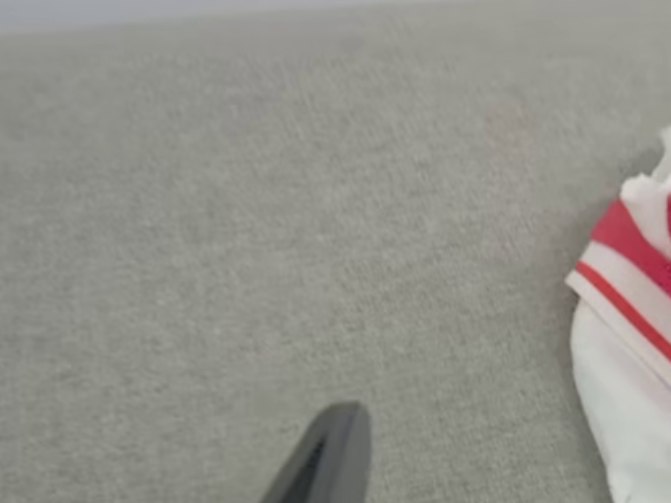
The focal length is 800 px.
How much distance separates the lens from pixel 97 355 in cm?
24.6

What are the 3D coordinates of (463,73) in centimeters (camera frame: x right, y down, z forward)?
(5.3, -7.4, 33.7)

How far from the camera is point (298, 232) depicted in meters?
0.274

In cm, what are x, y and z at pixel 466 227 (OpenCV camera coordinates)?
(4.4, -0.8, 27.0)

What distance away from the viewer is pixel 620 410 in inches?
7.82

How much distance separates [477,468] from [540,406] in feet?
0.088

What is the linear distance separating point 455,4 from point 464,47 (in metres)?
0.042

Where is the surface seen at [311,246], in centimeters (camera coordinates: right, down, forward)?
(-0.7, -0.1, 26.9)

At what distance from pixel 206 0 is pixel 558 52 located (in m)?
0.265

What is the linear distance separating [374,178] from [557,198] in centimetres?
6.5

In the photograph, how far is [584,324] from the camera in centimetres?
22.0

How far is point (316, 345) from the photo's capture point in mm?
241

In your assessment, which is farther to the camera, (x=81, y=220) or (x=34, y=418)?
(x=81, y=220)

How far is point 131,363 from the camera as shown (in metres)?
0.243

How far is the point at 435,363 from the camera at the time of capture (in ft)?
0.765

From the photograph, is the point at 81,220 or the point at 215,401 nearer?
the point at 215,401

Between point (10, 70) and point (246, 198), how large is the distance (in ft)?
0.440

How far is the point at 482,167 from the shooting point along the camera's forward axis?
29.1 centimetres

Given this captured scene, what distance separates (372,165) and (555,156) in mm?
68

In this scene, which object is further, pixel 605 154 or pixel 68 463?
pixel 605 154

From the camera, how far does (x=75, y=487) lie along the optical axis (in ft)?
0.715
